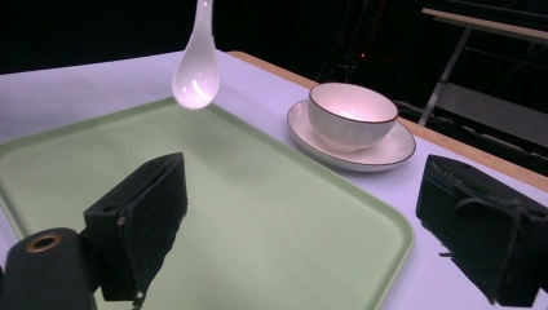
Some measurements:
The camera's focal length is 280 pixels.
Give a pixel on the tray, and its distance along the optical axis in millimetres.
Answer: 272,218, 277 mm
Can you see the spoon?
Answer: Yes
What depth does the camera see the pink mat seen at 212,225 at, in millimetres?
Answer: I can't answer that: there isn't a pink mat in the photo.
Compute the depth of point 247,255 in camera coordinates. (in millimetres)
Answer: The camera is separated from point 247,255 by 241 mm.
